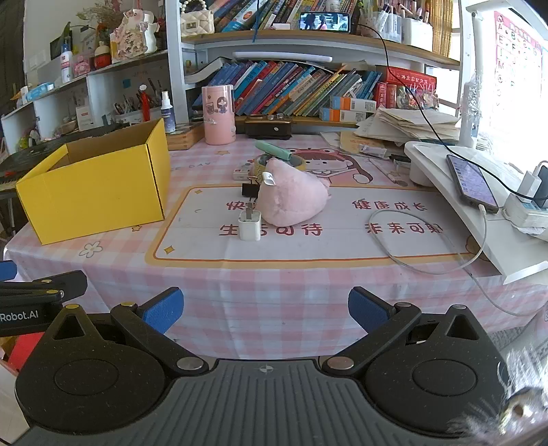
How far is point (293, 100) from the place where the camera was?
2.469 feet

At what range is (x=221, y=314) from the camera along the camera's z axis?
0.289 meters

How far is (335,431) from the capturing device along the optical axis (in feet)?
0.113

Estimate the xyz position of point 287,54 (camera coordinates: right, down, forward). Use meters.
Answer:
(0.068, -0.529, 0.648)

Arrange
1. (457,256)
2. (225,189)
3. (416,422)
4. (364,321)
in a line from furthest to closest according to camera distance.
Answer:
1. (225,189)
2. (457,256)
3. (364,321)
4. (416,422)

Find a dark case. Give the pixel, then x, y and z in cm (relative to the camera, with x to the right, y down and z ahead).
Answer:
(269, 130), at (1.1, -26.6, 66.2)

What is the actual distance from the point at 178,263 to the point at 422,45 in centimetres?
85.8

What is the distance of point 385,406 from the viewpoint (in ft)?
0.127

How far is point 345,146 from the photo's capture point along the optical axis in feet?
1.995

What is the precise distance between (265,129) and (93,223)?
19.72 inches

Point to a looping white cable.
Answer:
[428, 260]

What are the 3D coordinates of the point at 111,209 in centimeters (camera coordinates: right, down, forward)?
(-21.8, -2.7, 31.8)

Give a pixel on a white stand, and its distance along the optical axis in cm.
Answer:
[479,212], 27.2 cm

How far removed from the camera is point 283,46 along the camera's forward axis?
0.697 m

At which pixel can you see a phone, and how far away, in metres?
(471, 182), 0.314 metres

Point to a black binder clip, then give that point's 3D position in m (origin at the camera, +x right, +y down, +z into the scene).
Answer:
(249, 189), at (-0.024, -0.061, 0.400)

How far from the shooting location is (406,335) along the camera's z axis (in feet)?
0.224

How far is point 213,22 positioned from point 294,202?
691 millimetres

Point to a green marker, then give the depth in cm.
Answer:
(274, 149), 43.2 cm

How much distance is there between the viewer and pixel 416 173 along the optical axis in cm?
43.5

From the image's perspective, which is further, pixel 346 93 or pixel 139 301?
pixel 346 93

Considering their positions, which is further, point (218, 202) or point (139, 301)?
point (218, 202)

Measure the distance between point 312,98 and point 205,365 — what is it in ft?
2.741
